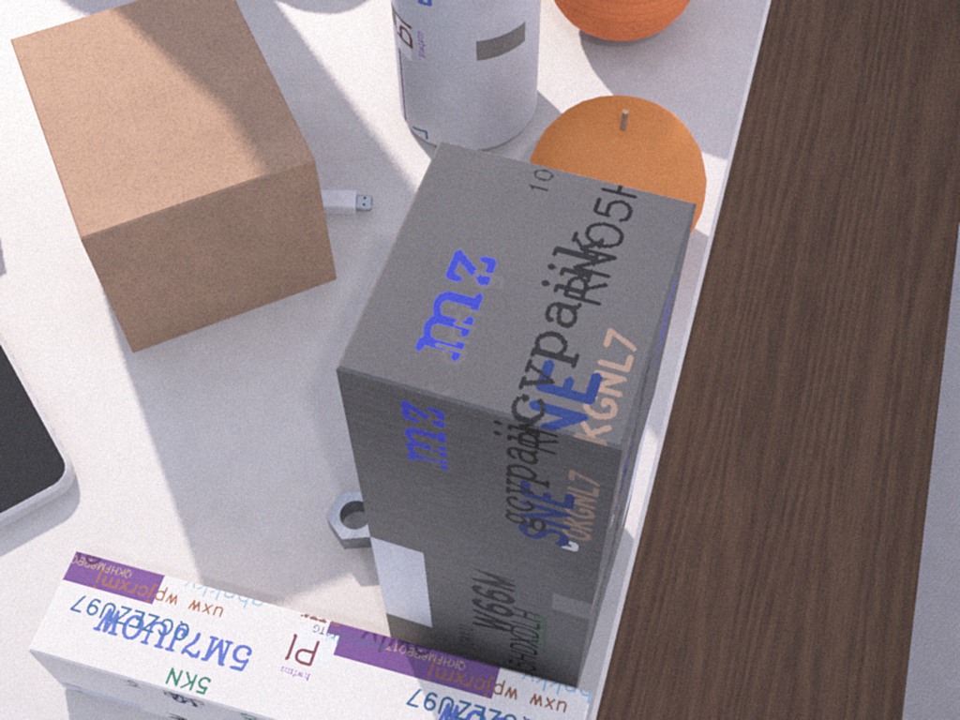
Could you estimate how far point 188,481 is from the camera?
499 millimetres

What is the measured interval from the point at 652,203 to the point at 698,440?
3.784 feet

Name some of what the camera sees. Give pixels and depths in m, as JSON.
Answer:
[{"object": "box", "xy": [509, 402], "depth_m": 0.286}]

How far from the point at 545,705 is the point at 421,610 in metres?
0.051

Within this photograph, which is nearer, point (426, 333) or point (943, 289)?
point (426, 333)

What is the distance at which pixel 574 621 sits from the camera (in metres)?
0.379

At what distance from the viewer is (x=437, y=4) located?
0.509m

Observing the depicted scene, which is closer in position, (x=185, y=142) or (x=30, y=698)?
(x=30, y=698)

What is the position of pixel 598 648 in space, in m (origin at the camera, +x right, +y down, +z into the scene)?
(0.044, 0.107, 0.462)

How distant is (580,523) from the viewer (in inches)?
12.58

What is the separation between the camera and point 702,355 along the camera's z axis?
1503 mm

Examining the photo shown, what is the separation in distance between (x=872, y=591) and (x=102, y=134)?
1.083 m

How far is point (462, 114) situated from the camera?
1.845 ft

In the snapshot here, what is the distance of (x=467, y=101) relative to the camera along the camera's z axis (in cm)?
55.5

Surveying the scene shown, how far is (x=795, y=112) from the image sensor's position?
5.602 feet

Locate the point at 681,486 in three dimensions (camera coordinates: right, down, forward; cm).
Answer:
(22.8, 14.3, 141.2)

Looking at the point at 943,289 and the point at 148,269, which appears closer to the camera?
the point at 148,269

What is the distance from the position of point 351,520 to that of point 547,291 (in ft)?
0.704
